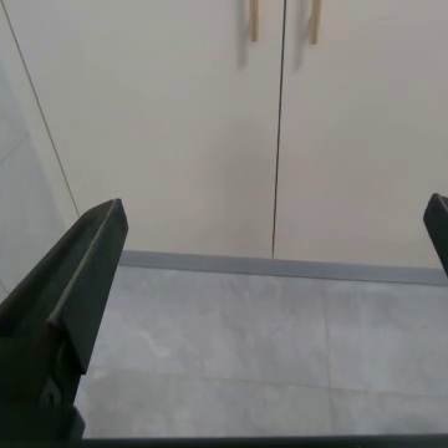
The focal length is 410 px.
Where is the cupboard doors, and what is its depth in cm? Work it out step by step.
Pixel: (162, 112)
Opposite edges: (49, 128), (276, 128)
Size in pixels = 276 - 49 = 227 px
True size ~ 39.7 cm
Distance = focal length * true size / size in pixels = 410 * 39.7 / 227 = 71.7 cm
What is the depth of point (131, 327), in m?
0.90
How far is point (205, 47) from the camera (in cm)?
59.4
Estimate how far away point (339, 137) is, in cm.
67.8
